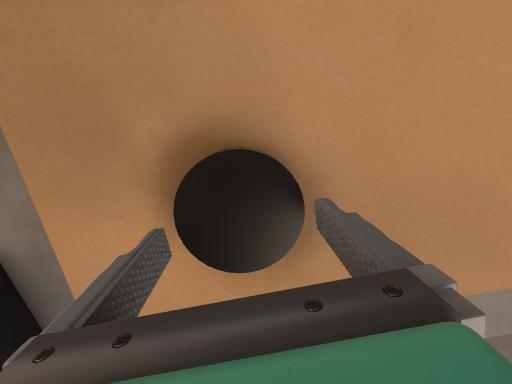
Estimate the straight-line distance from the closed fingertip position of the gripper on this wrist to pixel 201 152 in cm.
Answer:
7.5

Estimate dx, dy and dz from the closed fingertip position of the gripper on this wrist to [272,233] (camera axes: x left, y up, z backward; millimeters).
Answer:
(-24, -7, -17)

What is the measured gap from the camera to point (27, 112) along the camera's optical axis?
7.73 inches

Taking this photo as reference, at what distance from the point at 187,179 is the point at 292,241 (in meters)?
0.097

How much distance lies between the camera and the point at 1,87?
0.191 meters

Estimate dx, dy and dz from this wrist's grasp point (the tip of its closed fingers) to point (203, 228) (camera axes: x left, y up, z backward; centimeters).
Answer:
(3.1, -0.2, -1.4)

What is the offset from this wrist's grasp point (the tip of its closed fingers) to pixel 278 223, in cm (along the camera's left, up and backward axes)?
(-2.9, 0.2, -1.5)

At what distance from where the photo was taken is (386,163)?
219 millimetres

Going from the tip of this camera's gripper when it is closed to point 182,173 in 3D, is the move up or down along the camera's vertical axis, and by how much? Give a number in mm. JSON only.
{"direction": "up", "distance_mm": 43}

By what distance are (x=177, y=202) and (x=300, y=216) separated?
0.097m

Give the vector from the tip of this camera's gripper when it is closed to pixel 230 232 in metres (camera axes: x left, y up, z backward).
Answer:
(0.010, -0.006, -0.016)

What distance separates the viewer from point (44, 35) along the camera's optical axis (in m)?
0.184

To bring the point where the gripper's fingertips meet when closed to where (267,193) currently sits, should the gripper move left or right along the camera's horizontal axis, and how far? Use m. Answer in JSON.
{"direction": "right", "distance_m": 0.020}

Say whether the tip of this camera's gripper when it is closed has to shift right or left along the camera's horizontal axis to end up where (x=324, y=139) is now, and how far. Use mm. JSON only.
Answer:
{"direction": "right", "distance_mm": 69}

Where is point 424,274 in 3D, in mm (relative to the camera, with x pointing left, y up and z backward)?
(-55, -27, -81)

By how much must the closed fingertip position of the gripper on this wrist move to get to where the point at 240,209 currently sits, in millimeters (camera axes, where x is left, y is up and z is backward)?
(2, 13, -11)

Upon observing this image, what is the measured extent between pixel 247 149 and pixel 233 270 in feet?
0.332

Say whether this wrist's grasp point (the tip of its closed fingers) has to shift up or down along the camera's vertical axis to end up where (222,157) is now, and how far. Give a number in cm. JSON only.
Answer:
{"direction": "up", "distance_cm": 5.3}

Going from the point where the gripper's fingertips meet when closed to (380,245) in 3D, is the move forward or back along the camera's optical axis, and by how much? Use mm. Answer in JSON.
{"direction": "back", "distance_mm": 79}

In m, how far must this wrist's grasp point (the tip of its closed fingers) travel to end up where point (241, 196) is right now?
0.025
